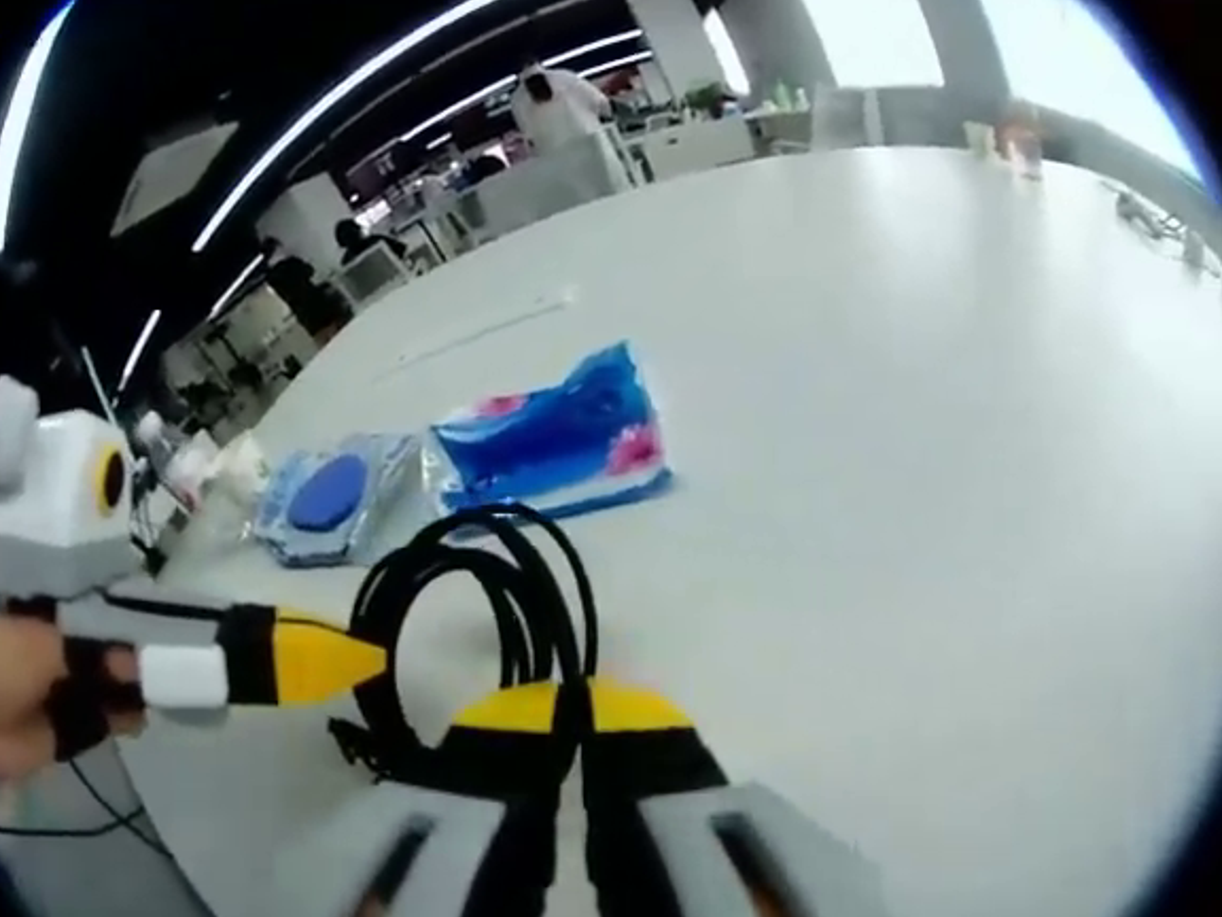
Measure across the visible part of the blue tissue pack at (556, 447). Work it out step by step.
Real size ≈ 12.9 cm
Opposite edges: (435, 491), (654, 412)
Apparent size = sqrt((654 - 435)^2 + (491 - 412)^2) = 233 px
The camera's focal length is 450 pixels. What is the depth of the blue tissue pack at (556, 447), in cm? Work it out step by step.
Depth = focal length * real size / apparent size = 450 * 12.9 / 233 = 24.9 cm
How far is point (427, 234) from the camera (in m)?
3.155
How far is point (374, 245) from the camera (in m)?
2.290
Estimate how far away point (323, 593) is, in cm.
26.0
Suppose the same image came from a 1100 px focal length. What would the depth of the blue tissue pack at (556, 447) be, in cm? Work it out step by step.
Depth = focal length * real size / apparent size = 1100 * 12.9 / 233 = 60.9 cm
